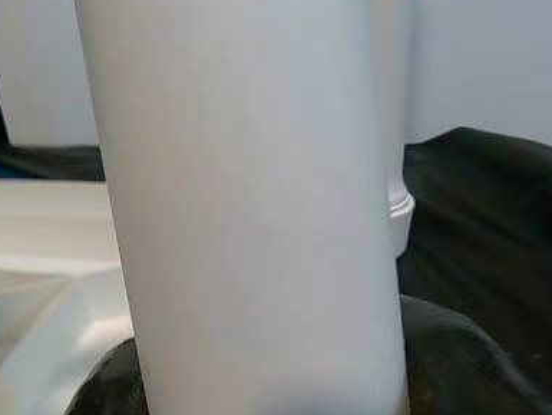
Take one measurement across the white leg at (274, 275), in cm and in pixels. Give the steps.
Real size: about 3.0 cm
Edge pixels: (128, 292), (393, 263)
Size in the image = sqrt((393 - 128)^2 + (292 - 263)^2) = 267 px
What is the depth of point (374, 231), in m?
0.064
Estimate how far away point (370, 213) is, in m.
0.063
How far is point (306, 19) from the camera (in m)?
0.058
